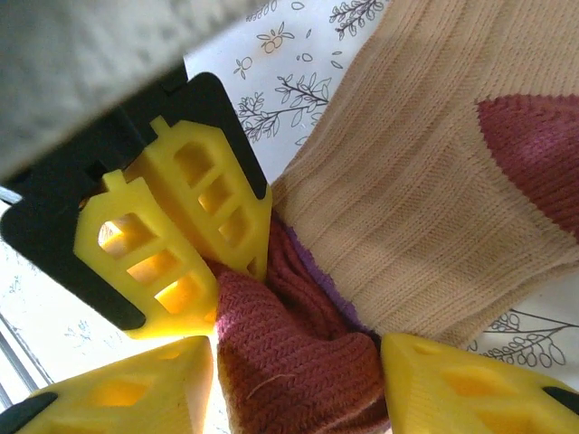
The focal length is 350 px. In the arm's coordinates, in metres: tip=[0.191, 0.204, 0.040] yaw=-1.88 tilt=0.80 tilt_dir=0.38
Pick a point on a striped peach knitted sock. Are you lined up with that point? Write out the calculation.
Striped peach knitted sock: at (429, 193)
Where the gripper would land, going straight down: (296, 351)
Offset right in the picture ≈ 0.033 m
Offset up in the picture ≈ 0.042 m
Picture right, in the arm's axes = (cos(yaw), sin(yaw)) = (cos(-1.88), sin(-1.88)) = (-0.304, -0.953)
Picture up, in the arm's axes = (-sin(yaw), cos(yaw)) = (0.953, -0.304)
Move = offset right × picture right + offset up × picture up = 0.033 × (-0.304, -0.953) + 0.042 × (0.953, -0.304) = (0.030, -0.044) m
Goal = tip + move = (0.191, 0.204) + (0.030, -0.044) = (0.221, 0.160) m
Length of the move = √(0.030² + (-0.044)²) = 0.053 m
Lined up (within 0.02 m)? 0.053 ≥ 0.02, so no
